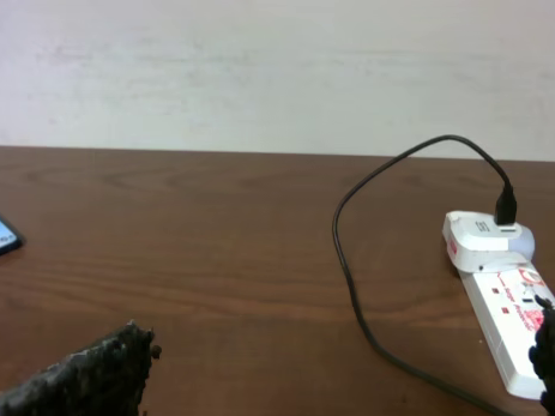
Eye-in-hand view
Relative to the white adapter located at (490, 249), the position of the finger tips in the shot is lower.
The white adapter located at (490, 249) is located 27 centimetres from the end effector's fingertips.
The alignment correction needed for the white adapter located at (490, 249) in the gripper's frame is 13 centimetres to the right and 9 centimetres down.
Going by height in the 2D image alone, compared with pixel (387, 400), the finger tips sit higher.
